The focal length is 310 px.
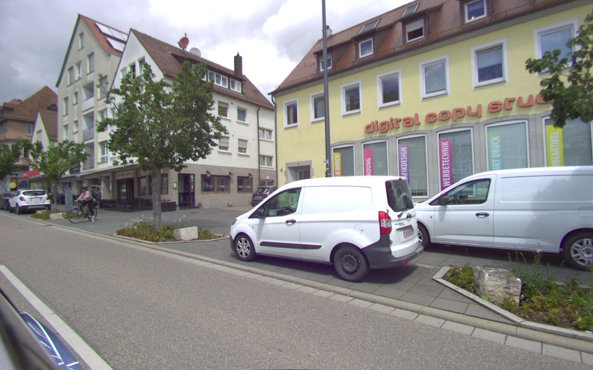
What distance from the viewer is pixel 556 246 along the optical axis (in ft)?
18.0

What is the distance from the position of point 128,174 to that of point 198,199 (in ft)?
21.7

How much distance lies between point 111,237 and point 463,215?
1034cm

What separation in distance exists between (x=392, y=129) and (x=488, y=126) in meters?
3.86

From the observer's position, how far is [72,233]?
11.3 meters

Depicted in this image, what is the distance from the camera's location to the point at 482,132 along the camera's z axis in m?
12.3

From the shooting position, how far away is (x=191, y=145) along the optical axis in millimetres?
10393

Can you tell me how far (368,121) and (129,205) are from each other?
774 inches

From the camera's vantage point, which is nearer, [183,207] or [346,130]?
[346,130]

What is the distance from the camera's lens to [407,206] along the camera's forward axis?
5061 mm

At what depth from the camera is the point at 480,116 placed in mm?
12294

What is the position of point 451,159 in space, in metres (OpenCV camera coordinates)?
(6.71, -1.01, 12.99)

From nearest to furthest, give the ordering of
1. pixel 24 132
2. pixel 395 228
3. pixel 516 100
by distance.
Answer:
pixel 395 228, pixel 516 100, pixel 24 132

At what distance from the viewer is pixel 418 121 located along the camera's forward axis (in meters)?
13.7

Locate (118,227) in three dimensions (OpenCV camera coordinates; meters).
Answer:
(-7.15, 1.76, 12.70)

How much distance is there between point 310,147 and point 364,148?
3322mm

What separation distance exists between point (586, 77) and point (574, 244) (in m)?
2.89

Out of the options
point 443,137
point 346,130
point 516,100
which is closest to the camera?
point 516,100

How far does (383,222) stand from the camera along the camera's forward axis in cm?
471

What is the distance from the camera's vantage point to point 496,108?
468 inches

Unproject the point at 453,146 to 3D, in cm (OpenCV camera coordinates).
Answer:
(685, -155, 1303)

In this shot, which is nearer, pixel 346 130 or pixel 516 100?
pixel 516 100

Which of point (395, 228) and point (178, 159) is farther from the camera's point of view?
point (178, 159)
